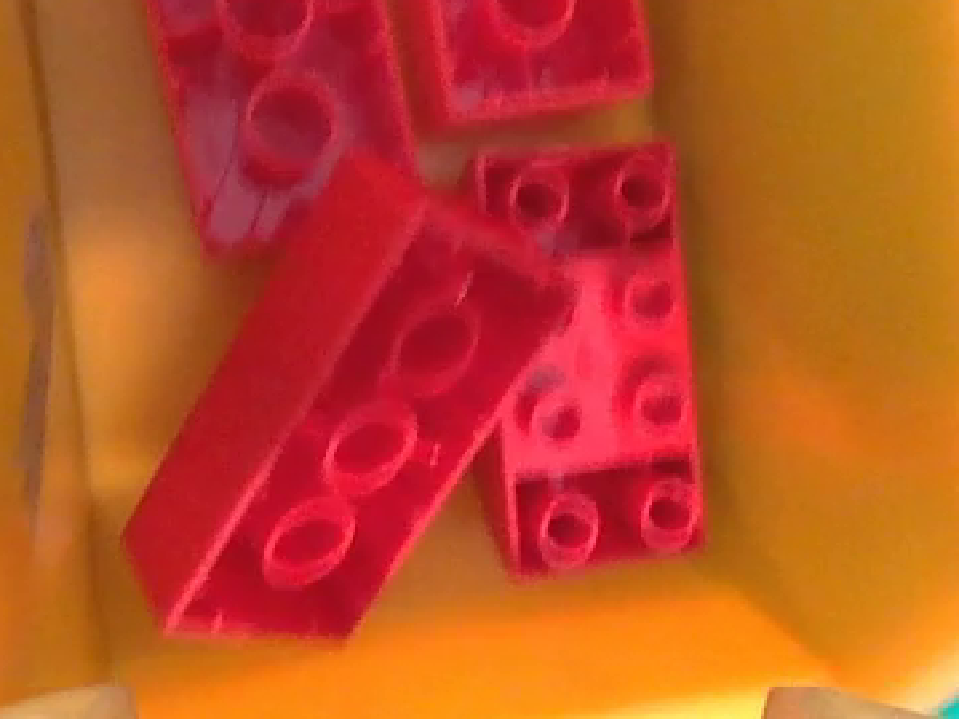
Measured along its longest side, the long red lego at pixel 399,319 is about 6.3 cm.
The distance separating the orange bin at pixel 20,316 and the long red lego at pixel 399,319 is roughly 4.4 cm.
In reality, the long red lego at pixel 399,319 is 3.4 cm wide.
